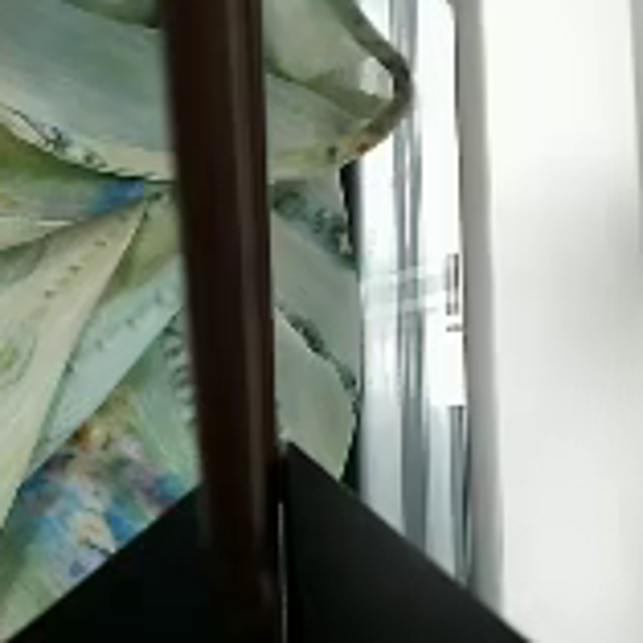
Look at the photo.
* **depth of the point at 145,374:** 9.4 inches
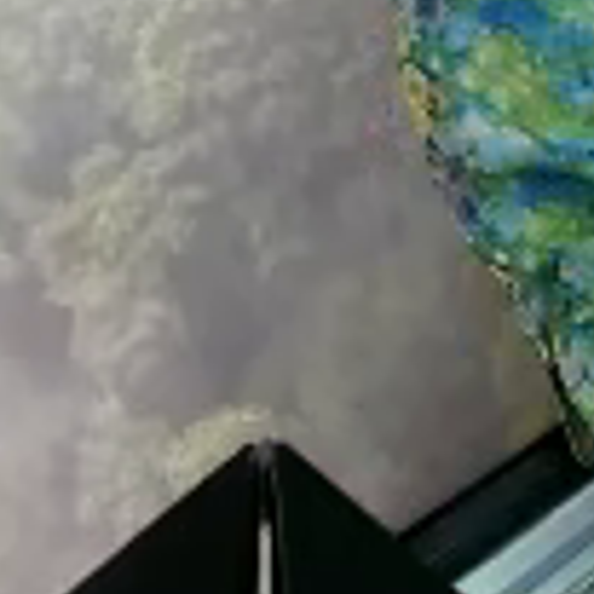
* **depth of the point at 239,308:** 19.5 inches
